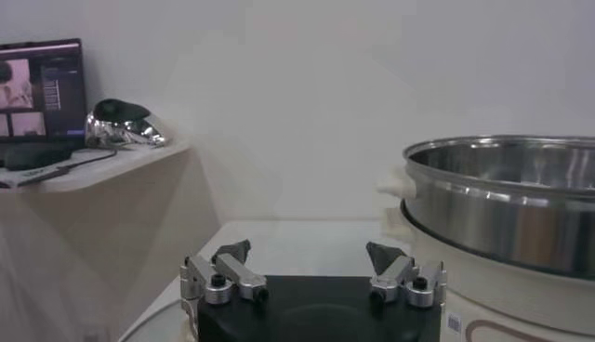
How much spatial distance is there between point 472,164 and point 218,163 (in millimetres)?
562

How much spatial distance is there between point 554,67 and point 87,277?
4.313ft

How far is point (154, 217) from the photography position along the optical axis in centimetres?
84.0

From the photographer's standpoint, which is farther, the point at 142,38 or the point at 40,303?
the point at 40,303

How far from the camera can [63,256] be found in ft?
3.048

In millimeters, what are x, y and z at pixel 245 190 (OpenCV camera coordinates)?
(-134, 45, 777)

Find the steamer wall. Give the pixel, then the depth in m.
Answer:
(502, 201), 0.254 m

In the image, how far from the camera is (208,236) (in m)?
0.827

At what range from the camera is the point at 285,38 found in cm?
68.0

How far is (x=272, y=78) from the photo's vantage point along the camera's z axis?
704mm

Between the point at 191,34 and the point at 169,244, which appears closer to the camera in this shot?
the point at 191,34

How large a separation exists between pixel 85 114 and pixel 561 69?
1.075 meters

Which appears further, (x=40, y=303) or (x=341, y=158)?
(x=40, y=303)

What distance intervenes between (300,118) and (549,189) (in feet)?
1.755

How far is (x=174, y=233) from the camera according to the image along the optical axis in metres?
0.844

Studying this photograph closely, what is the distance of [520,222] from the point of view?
0.816 ft

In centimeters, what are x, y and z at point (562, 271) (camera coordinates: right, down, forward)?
(20.8, 7.8, 23.9)

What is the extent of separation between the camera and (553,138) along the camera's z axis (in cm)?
43.5
